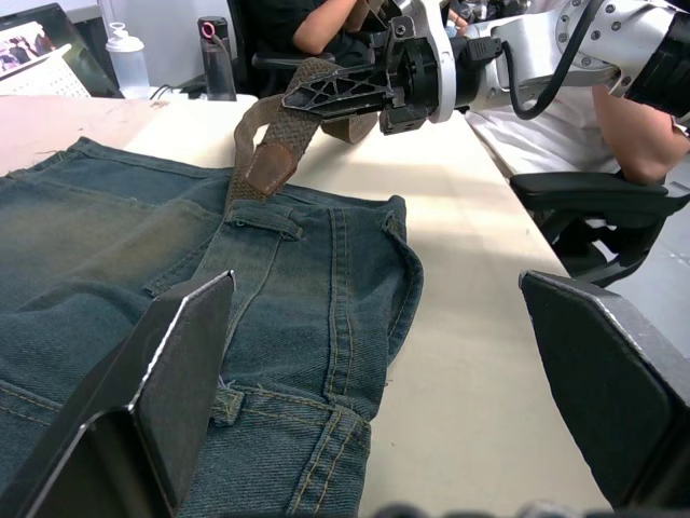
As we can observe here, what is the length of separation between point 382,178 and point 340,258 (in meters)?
0.152

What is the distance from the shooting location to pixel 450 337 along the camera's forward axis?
0.245 meters

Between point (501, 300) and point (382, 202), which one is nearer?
point (501, 300)

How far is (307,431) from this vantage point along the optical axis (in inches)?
7.10

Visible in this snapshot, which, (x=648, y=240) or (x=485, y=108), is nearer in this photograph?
(x=485, y=108)

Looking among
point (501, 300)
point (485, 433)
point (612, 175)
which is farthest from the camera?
point (612, 175)

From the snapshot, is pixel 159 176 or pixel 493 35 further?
pixel 159 176

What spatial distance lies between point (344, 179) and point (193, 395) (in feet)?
1.129

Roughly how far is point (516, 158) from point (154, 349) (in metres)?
0.959

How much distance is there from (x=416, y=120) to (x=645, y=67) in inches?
5.72

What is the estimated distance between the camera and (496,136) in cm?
95.2

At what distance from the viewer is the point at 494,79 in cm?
28.6

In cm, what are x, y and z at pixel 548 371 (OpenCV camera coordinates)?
(4.3, 2.4, 9.1)

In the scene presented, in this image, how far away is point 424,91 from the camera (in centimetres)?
28.1

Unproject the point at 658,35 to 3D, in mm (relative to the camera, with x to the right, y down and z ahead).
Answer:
(190, -137, 256)

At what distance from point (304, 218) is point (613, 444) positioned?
0.260m

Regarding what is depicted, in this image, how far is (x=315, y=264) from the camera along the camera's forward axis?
276mm

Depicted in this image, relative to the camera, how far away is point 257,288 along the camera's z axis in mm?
250

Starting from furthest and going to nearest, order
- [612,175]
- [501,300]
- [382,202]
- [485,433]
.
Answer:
[612,175]
[382,202]
[501,300]
[485,433]

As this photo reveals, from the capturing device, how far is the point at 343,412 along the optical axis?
0.188 meters

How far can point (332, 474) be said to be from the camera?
0.548 feet

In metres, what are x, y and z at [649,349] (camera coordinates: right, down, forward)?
(0.047, 0.014, 0.065)

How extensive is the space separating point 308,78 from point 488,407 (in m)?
0.255
